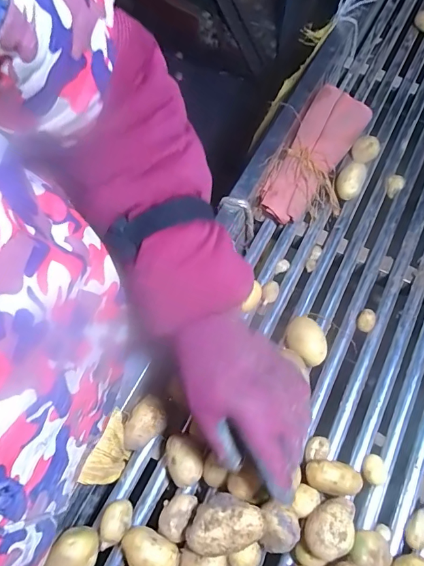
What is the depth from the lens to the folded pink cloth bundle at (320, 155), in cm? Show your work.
Opposite edges: (351, 96), (272, 219)
Real size parallel to the image plane ≈ 21.1 cm
Size in pixels = √((351 − 272)² + (219 − 96)²) = 146 px
Focal length ≈ 410 px
Distance from the camera = focal length × real size / size in pixels = 410 × 21.1 / 146 = 59.3 cm
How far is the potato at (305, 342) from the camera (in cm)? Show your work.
Opposite edges: (288, 324), (326, 358)
Real size parallel to the image plane ≈ 5.9 cm
Size in pixels = √((326 − 288)² + (358 − 324)²) = 51 px
Distance from the camera = focal length × real size / size in pixels = 410 × 5.9 / 51 = 47.4 cm
